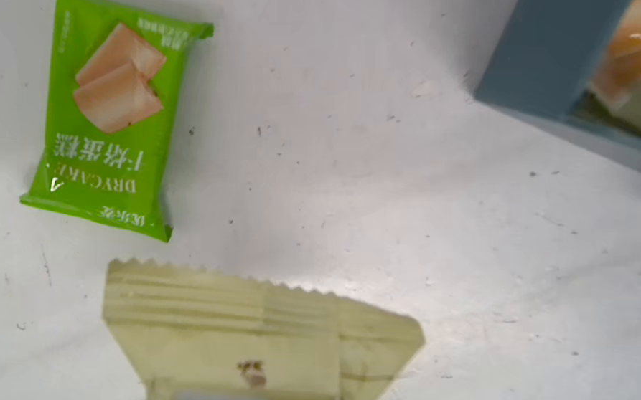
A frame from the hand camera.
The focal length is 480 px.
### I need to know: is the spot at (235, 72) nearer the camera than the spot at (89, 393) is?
Yes.

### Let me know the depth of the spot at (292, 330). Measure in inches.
3.2

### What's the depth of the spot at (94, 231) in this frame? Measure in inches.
6.6

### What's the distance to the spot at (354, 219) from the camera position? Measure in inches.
7.0

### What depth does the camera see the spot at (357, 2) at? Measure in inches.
6.2

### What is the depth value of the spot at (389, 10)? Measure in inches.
6.3

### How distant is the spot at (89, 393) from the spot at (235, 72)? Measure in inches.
5.1

